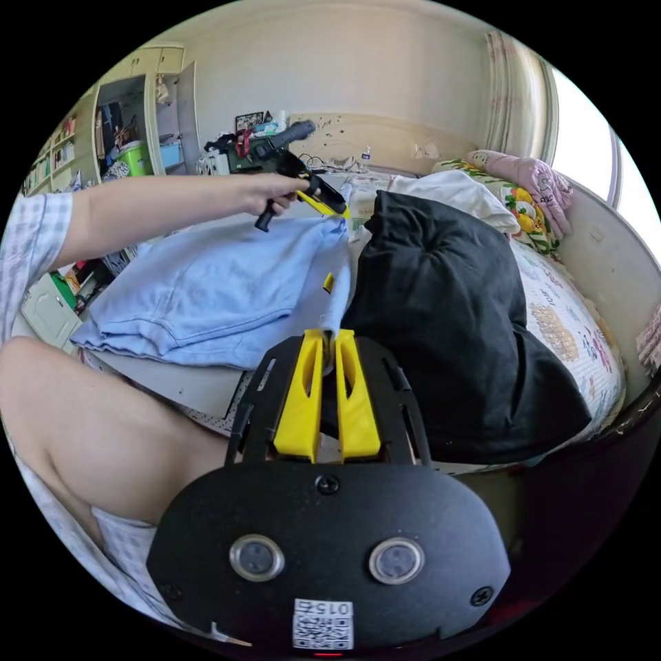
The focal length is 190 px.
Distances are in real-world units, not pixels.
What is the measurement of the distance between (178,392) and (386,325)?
1.013ft

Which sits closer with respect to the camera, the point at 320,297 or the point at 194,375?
the point at 194,375

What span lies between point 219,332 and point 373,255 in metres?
0.279

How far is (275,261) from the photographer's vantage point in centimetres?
38.2

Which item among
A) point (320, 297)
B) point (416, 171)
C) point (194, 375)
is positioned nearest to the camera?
point (194, 375)

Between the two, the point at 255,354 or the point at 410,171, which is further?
the point at 410,171

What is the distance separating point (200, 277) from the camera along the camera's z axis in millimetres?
342

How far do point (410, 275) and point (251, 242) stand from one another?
37.5 cm

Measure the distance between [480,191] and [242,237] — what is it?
2.378 feet

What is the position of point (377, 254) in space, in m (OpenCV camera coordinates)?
(0.075, -0.140, 0.302)

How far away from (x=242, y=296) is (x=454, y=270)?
0.356 metres

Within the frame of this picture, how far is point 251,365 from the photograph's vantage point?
0.836 ft

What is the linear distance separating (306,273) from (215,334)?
8.28 inches

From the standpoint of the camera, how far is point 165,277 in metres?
0.347

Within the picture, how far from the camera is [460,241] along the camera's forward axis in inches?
11.33

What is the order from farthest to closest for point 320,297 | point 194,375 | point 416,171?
point 416,171, point 320,297, point 194,375

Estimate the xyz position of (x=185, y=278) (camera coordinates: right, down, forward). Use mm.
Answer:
(-320, -130, 342)

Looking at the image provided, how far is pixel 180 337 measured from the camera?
0.263 m

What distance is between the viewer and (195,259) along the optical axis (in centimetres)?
38.1

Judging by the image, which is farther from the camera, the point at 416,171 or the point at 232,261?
the point at 416,171

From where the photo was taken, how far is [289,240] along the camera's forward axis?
42.7 cm

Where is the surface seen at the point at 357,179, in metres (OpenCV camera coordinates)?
(0.198, -1.296, 1.277)

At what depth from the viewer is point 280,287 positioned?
1.124 ft
